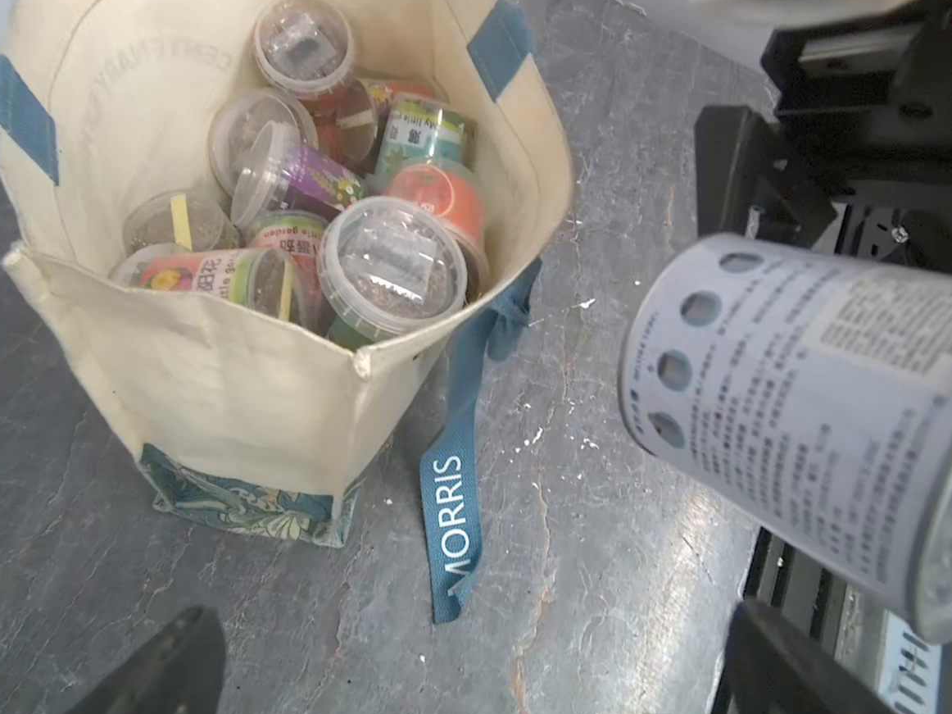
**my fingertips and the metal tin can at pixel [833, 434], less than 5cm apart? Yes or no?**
no

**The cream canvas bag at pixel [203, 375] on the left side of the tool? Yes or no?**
yes

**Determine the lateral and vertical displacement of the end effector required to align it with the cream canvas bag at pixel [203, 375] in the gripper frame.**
left by 10.8cm, then down by 3.1cm

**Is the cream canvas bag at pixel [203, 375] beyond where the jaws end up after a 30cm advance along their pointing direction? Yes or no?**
no

